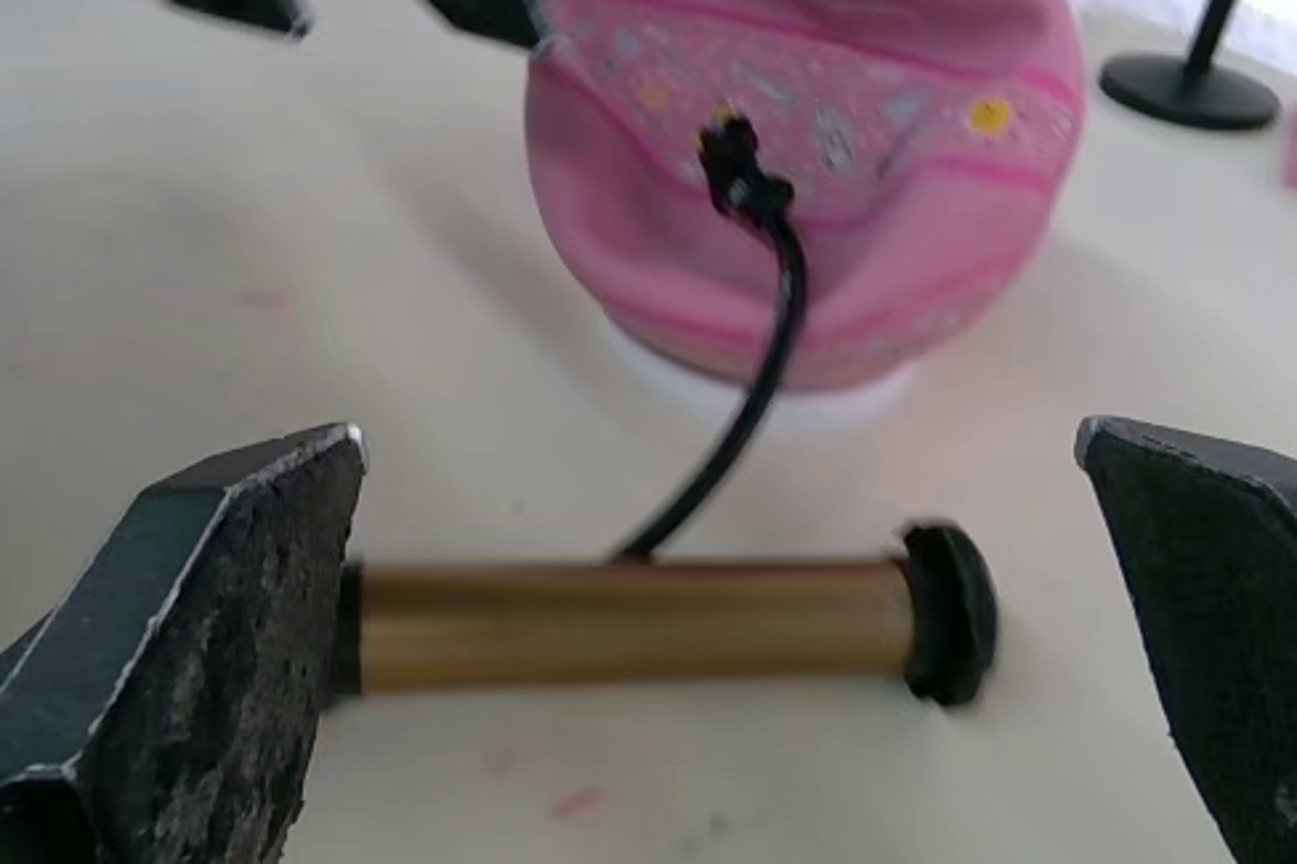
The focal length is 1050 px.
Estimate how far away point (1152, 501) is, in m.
0.090
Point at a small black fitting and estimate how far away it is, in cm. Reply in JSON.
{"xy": [947, 570], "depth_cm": 25.5}
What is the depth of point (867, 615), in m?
0.249
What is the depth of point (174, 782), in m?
0.064
